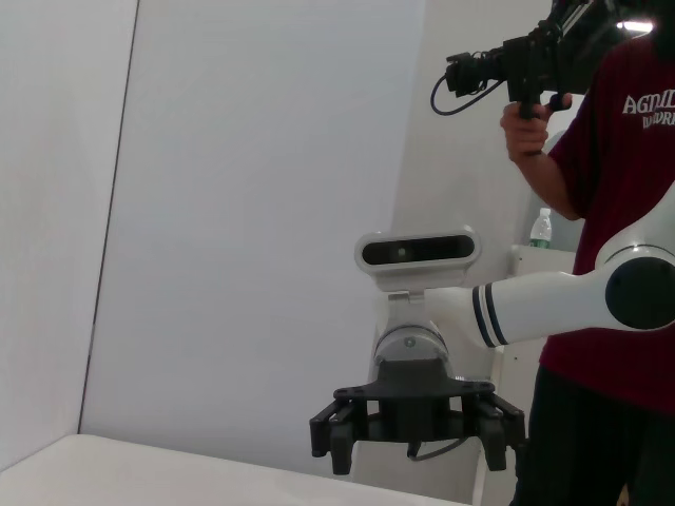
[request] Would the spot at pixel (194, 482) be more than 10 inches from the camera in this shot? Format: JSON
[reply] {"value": true}
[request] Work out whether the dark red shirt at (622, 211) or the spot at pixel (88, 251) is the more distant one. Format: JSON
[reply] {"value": "dark red shirt at (622, 211)"}
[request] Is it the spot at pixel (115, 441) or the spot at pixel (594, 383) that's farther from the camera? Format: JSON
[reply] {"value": "spot at pixel (594, 383)"}
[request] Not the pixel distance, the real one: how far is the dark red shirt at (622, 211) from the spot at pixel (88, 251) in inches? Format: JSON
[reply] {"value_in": 32.0}
